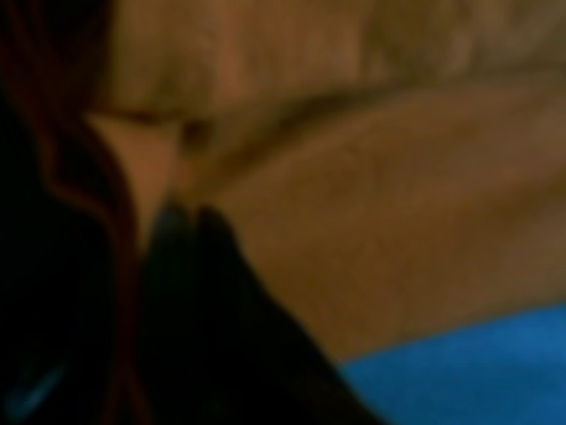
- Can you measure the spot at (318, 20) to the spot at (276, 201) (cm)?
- Best guess: 3.7 cm.
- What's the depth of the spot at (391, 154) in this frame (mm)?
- Its depth is about 159 mm.
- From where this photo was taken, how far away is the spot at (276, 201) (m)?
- About 0.137 m.
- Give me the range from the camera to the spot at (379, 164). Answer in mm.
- The spot at (379, 164) sits about 157 mm away.
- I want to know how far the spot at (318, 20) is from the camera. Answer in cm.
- It's roughly 14.3 cm from the lens.
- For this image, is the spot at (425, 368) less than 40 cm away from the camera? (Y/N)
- Y.
